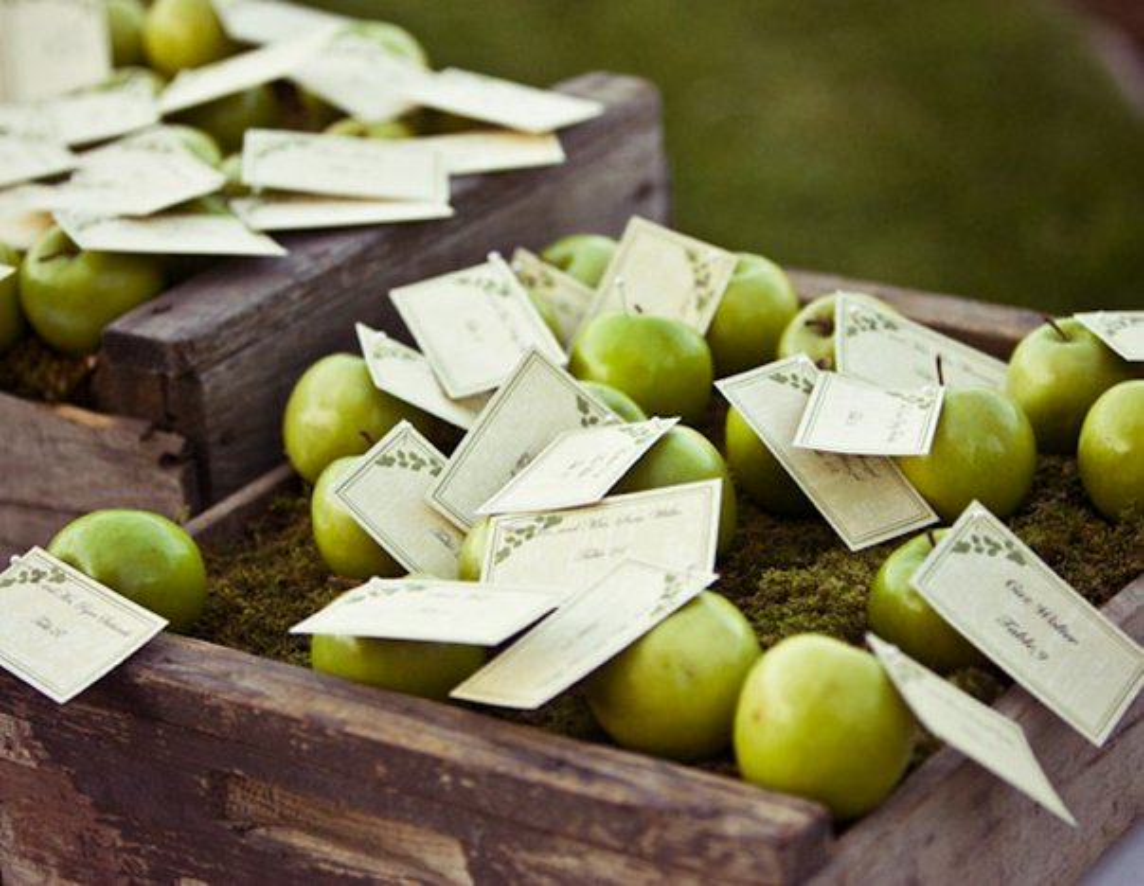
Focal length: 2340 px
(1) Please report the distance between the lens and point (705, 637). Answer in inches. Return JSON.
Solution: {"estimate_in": 32.0}
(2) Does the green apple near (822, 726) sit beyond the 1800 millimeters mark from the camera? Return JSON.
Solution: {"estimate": false}
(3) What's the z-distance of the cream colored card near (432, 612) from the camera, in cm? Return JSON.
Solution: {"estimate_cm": 83.0}
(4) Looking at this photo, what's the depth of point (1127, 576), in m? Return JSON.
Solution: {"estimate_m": 0.917}
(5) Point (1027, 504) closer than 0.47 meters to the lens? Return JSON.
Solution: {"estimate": false}
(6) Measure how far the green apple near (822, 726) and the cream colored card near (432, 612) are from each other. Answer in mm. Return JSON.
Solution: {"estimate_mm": 149}
